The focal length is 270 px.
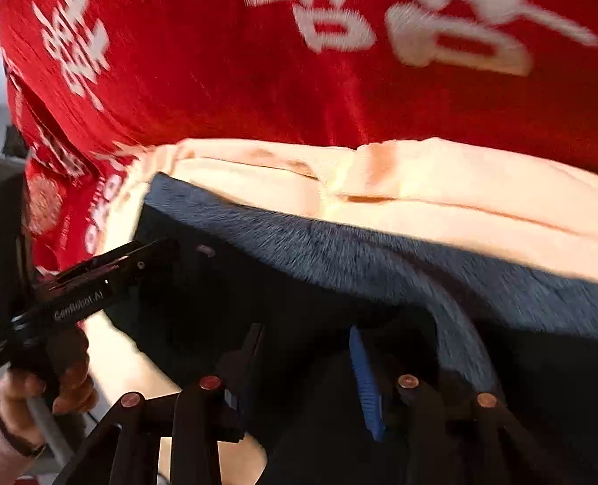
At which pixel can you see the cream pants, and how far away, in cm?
(447, 182), 16.2 cm

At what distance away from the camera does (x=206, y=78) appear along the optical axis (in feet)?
0.625

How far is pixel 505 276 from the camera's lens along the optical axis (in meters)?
0.123

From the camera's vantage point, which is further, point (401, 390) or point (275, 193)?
point (275, 193)

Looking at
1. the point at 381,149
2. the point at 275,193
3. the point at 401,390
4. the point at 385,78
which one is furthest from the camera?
the point at 275,193

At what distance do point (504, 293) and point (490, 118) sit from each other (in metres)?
0.102

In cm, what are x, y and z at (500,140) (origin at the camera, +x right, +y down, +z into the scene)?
(12.6, -6.8, 12.8)

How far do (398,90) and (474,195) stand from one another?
0.083 metres

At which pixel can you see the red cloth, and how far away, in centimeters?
(225, 72), 17.9 centimeters

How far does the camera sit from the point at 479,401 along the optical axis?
63 millimetres

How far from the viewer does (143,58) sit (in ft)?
0.571

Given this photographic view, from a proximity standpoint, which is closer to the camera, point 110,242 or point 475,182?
point 475,182

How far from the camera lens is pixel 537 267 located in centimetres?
11.9

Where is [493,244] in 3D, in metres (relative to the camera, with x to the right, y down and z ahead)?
(0.123, -0.001, 0.141)

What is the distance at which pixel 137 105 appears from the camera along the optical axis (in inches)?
10.00

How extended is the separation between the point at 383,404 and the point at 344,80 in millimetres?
175

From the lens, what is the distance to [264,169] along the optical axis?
0.267 meters

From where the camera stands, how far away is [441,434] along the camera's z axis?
5.2 centimetres

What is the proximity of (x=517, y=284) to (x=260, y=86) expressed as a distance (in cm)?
22.2

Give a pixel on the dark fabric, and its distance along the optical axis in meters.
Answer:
[358,280], 0.165 meters
